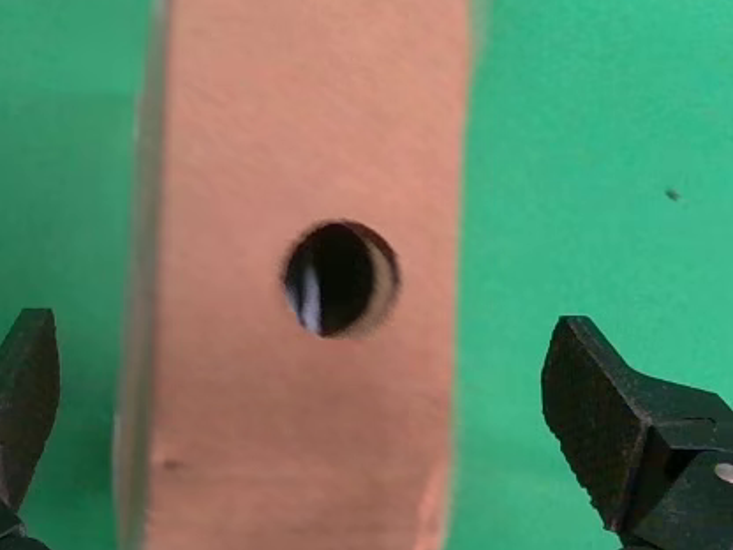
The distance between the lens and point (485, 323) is 38.1 centimetres.
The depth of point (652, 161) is 40.6 centimetres.
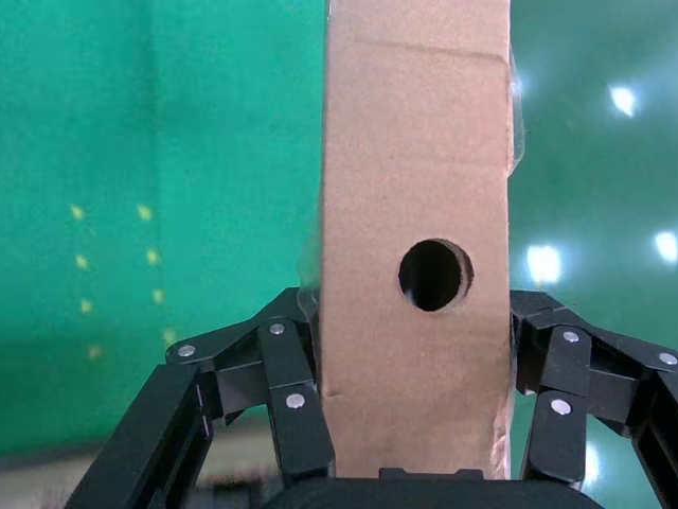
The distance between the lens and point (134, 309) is 54.8 centimetres.
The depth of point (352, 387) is 11.0 centimetres.
